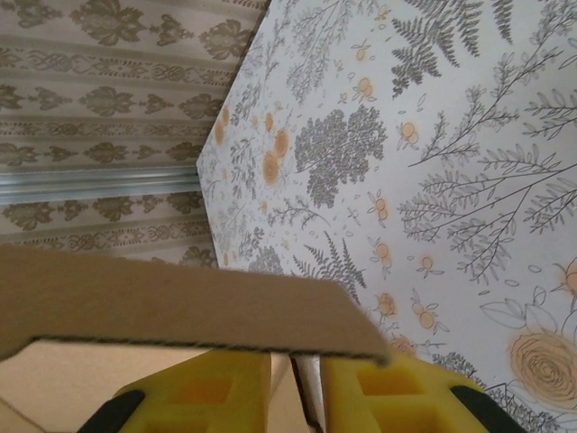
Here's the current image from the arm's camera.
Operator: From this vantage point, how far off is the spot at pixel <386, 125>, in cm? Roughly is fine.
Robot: 27 cm, roughly.
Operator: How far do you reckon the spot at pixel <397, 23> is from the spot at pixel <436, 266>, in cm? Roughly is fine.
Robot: Estimated: 17 cm.
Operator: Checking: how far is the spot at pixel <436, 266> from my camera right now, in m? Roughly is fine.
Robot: Approximately 0.24 m.
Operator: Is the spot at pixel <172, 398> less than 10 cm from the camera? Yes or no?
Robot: Yes.
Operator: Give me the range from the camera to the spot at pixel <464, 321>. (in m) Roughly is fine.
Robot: 0.23 m from the camera.
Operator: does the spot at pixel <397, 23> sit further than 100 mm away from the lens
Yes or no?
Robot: Yes.
